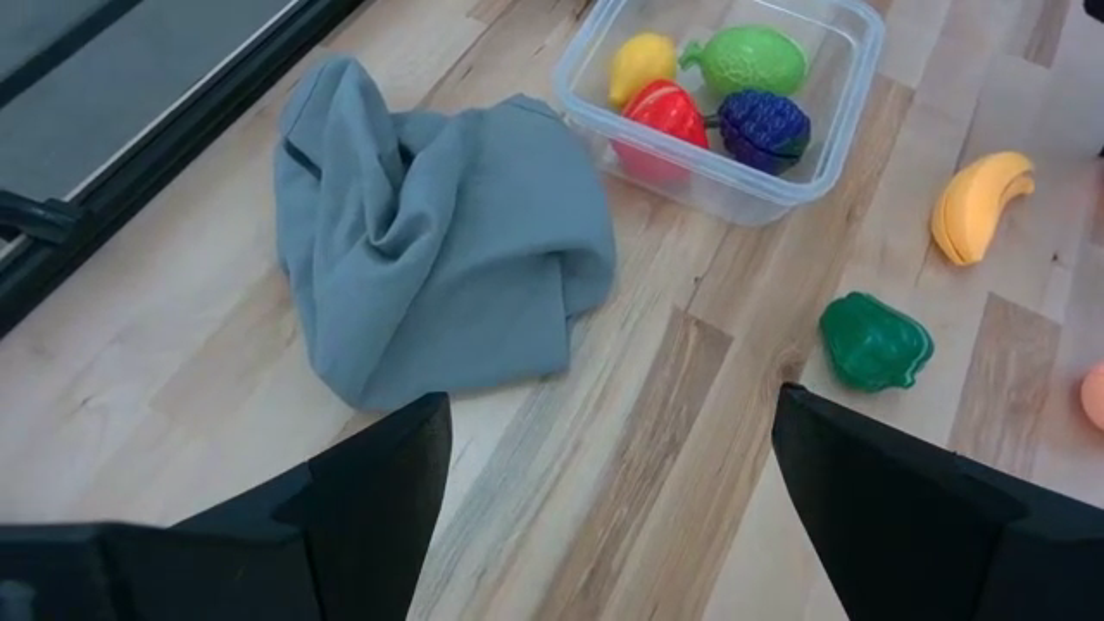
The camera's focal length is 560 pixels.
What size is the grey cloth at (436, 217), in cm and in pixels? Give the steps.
Physical size ≈ 18.4 cm
Opposite edges: (280, 252), (598, 181)
Apparent size = sqrt((598 - 280)^2 + (252 - 181)^2) = 326 px
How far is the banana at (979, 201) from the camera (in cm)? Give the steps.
Physical size ≈ 3.5 cm
Opposite edges: (953, 181), (999, 217)
Apparent size = sqrt((999 - 953)^2 + (217 - 181)^2) = 58 px
Depth = focal length * physical size / apparent size = 560 * 3.5 / 58 = 33.8 cm
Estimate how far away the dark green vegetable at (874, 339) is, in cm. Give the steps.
Physical size ≈ 4.8 cm
Opposite edges: (849, 386), (891, 309)
Apparent size = sqrt((891 - 849)^2 + (386 - 309)^2) = 88 px
Depth = focal length * physical size / apparent size = 560 * 4.8 / 88 = 30.5 cm
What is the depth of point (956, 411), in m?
0.322
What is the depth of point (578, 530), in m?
0.286
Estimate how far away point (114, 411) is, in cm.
29.7
